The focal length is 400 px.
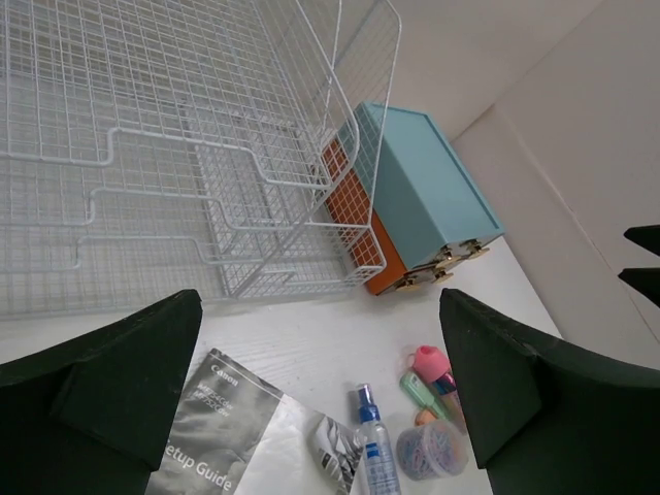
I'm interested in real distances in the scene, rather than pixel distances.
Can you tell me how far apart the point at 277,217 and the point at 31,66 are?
326mm

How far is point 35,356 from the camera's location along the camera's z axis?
0.289 feet

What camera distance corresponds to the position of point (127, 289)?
15.59 inches

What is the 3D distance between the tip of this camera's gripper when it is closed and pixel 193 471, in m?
0.29

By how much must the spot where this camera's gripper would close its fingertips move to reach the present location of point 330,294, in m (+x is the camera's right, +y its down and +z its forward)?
(0.003, 0.039, 0.390)

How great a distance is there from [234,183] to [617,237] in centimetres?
71.0

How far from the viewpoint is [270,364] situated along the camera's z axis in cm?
44.0

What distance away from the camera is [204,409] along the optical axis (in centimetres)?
37.8

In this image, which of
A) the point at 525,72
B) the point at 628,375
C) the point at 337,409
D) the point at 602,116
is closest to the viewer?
the point at 628,375

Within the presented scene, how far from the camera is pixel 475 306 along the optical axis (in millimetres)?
117

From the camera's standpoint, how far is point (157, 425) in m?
0.12

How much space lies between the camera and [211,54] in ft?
1.76

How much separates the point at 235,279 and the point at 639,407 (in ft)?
1.46

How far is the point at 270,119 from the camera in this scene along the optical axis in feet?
2.14

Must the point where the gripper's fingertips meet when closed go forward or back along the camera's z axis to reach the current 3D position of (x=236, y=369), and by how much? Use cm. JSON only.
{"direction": "forward", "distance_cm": 26.5}

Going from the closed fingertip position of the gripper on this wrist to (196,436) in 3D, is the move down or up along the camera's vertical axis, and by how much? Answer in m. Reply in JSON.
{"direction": "down", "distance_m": 0.150}

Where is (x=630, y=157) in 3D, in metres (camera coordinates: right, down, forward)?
(0.551, -0.178, 0.739)

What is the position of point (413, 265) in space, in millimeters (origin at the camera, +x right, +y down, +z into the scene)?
(103, 16, 518)

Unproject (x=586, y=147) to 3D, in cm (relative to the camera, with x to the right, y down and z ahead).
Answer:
(50.2, -20.9, 79.2)

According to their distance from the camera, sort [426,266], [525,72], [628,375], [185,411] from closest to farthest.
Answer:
[628,375], [185,411], [426,266], [525,72]

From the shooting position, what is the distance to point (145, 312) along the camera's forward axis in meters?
0.12

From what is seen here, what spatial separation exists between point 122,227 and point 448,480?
1.568ft

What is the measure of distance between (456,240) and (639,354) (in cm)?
52.5

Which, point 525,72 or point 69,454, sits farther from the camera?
point 525,72

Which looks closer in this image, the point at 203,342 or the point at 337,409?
the point at 203,342

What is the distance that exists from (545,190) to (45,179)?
87.2 centimetres

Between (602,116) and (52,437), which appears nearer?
(52,437)
